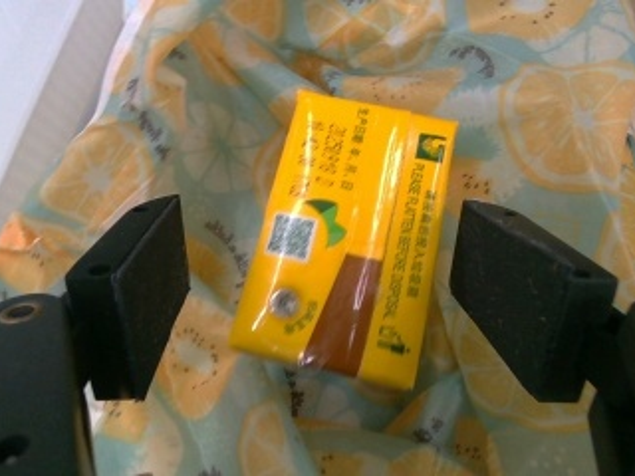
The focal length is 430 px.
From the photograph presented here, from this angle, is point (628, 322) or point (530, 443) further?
point (530, 443)

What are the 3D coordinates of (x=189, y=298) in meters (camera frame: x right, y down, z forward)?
(-0.042, 0.020, 0.138)

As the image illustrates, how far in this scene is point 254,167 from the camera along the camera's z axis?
177mm

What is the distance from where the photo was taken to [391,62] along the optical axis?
184mm

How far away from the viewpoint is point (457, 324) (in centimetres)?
15.2

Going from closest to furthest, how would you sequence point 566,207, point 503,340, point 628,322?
1. point 628,322
2. point 503,340
3. point 566,207

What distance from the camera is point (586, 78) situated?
0.478 feet

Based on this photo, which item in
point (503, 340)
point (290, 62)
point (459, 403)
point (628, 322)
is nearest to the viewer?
point (628, 322)

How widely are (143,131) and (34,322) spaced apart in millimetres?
81

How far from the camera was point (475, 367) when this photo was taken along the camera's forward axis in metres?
0.15

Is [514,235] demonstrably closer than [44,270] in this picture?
Yes

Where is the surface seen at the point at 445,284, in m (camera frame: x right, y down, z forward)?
(0.045, 0.017, 0.156)

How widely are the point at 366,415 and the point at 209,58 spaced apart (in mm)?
141

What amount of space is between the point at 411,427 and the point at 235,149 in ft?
0.41

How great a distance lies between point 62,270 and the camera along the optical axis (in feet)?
0.56

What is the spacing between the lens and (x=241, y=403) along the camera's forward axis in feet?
0.42

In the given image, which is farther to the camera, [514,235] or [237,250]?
[237,250]

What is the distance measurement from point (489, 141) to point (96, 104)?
19.3cm

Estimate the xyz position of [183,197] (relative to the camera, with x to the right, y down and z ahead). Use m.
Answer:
(-0.050, -0.015, 0.157)

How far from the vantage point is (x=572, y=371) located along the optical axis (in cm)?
8.0

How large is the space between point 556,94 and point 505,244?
0.07 meters

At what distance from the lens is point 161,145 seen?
0.13 metres

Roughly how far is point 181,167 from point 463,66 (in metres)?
0.11
